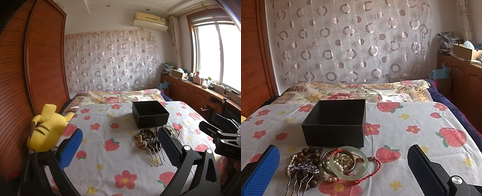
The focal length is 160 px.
Depth-wise, of the metal hair comb at [300, 182] and the folded floral quilt at [357, 90], the nearer is the metal hair comb.
Point [293, 1] has a depth from the camera of 5.9 feet.
Taking depth into account, point [349, 30] and the folded floral quilt at [357, 90] are 3.4 feet apart.
Point [357, 61] sits 7.1 feet from the camera.
